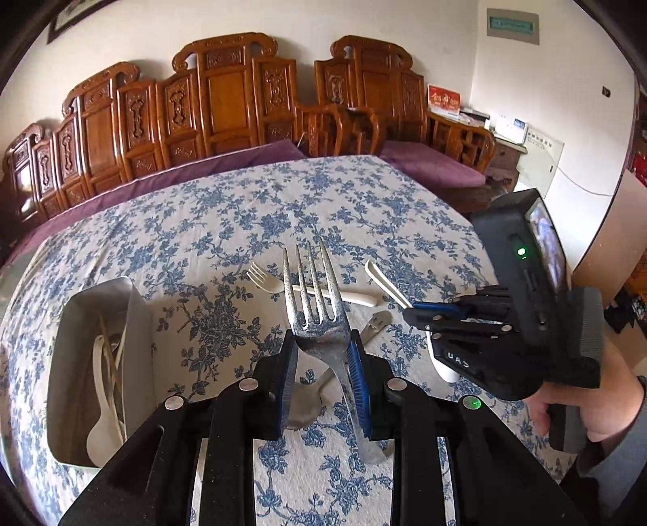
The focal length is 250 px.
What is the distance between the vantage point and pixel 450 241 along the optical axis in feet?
1.213

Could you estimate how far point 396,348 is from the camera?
9.23 inches

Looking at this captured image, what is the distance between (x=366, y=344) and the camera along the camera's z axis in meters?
0.238

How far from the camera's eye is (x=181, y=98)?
810 mm

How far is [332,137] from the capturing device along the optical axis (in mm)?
761

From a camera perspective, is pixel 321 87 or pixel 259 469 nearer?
pixel 259 469

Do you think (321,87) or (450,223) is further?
(321,87)

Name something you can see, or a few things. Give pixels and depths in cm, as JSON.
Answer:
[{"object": "metal box", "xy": [137, 324], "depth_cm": 19.6}, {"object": "desk", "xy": [226, 210], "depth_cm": 41.4}]

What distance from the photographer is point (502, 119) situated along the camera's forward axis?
1.113 meters

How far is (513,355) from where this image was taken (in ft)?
0.350

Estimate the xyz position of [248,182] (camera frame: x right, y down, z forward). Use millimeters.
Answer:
(-162, -204, 501)

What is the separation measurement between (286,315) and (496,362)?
8.01 inches

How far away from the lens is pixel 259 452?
0.159 metres

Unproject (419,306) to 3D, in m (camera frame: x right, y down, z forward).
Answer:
(0.091, 0.029, 0.223)

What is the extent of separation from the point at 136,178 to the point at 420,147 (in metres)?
1.503

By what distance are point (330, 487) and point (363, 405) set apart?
5.39 inches

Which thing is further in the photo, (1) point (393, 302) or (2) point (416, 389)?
(1) point (393, 302)

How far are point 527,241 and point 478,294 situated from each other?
126 mm
